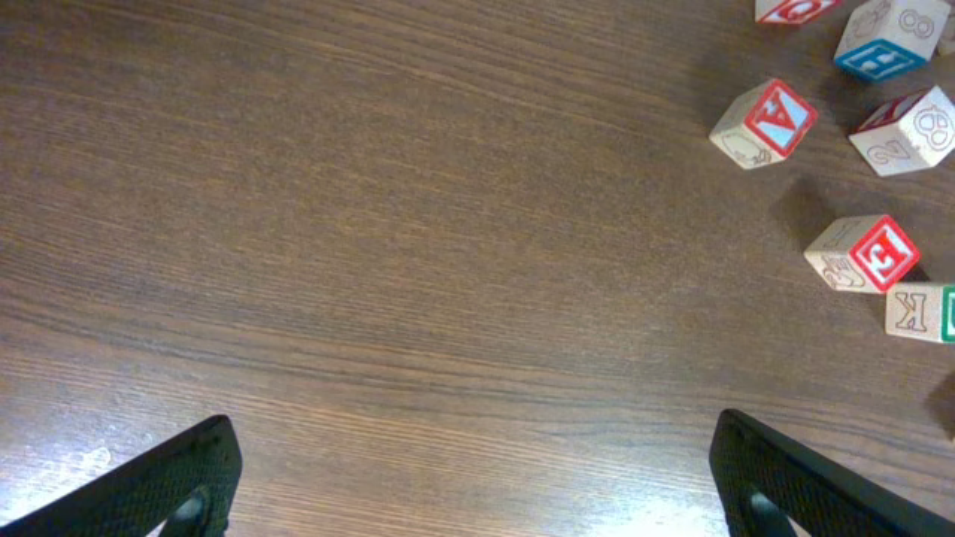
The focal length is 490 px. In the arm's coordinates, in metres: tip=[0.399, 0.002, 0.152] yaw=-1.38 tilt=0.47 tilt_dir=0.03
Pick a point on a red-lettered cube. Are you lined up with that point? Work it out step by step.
Red-lettered cube: pixel (863, 254)
Going straight down, the gripper lands at: (452, 335)
Gap right in the image: about 0.207 m
Gap up in the image: about 0.045 m
Image right, in the arm's axes = (cos(yaw), sin(yaw)) = (cos(-1.38), sin(-1.38)) = (0.190, -0.982)
Image up, in the arm's axes = (-sin(yaw), cos(yaw)) = (0.982, 0.190)
Move = gap right * image right + gap up * image up = 0.207 * (0.190, -0.982) + 0.045 * (0.982, 0.190) = (0.084, -0.195) m
New position = tip + move = (0.399, 0.002) + (0.084, -0.195) = (0.483, -0.193) m
Length of the move = sqrt(0.084^2 + (-0.195)^2) = 0.212 m
Lined up (within 0.02 m)? 0.212 >= 0.02, so no
